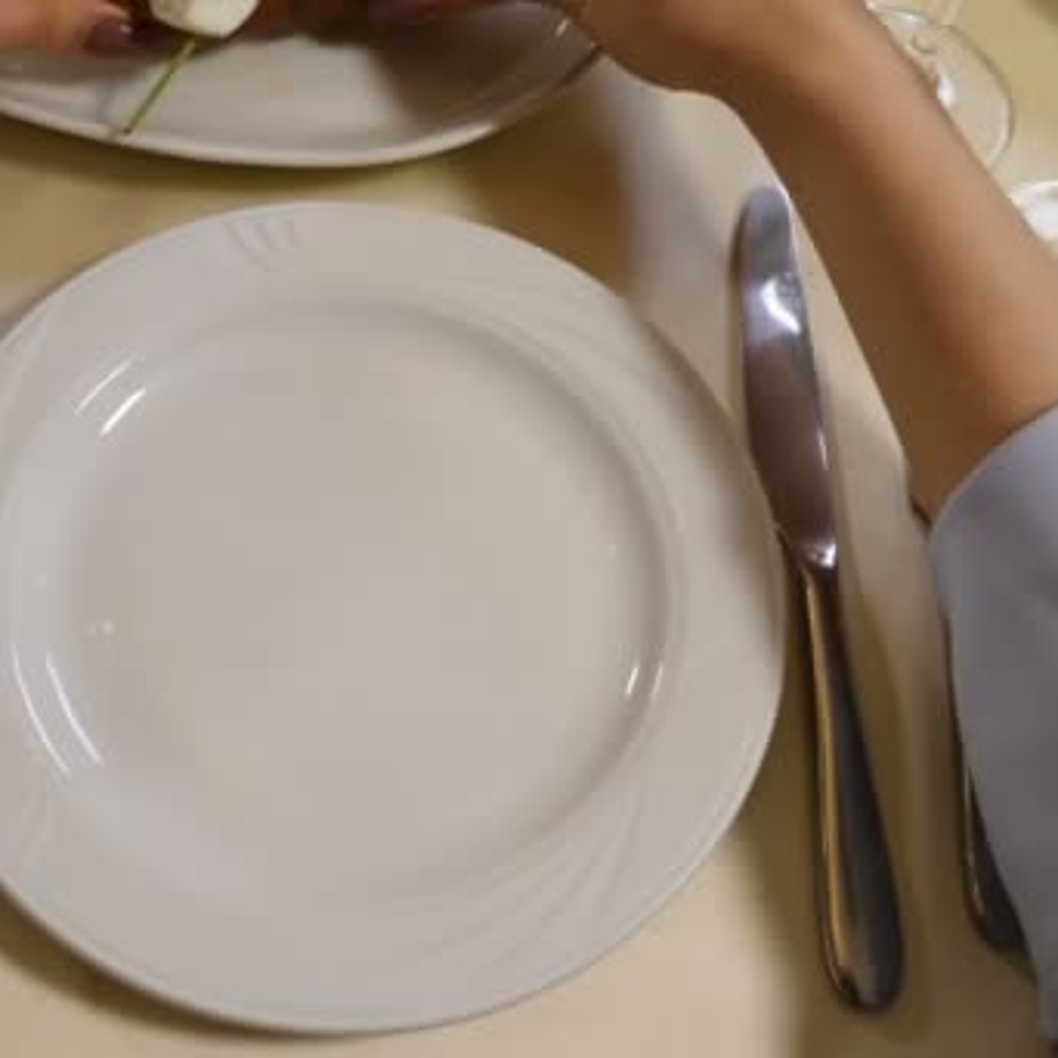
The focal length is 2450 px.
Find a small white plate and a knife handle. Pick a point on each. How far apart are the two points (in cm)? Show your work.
Small white plate: at (335, 620), depth ≈ 63.2 cm
Knife handle: at (849, 821), depth ≈ 61.9 cm
Gap in the image plane ≈ 13.9 cm
Depth gap = 63.2 - 61.9 = 1.3 cm
Total distance = √(gap in the image plane² + depth gap²) = √(13.9² + 1.3²) = 14.0 cm
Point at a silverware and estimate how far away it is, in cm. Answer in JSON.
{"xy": [818, 580], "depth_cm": 65.2}
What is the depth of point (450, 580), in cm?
64.2
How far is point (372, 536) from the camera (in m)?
0.65
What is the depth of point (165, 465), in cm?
65.5
